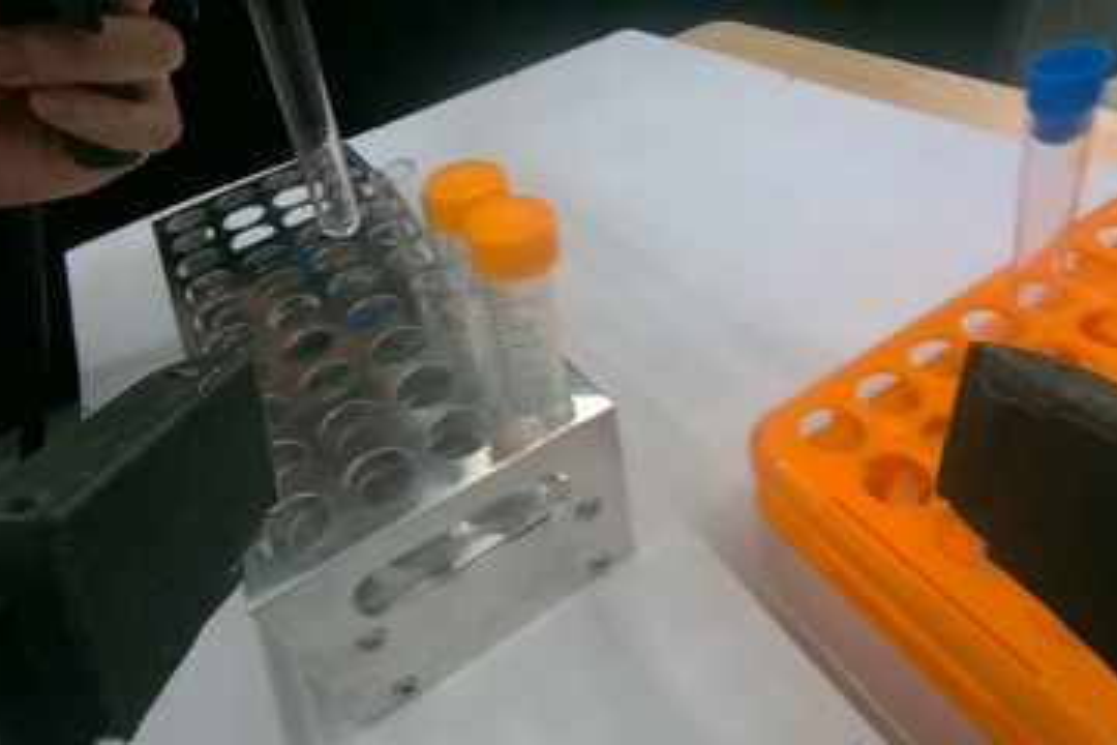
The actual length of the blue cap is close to 0.9 inches.
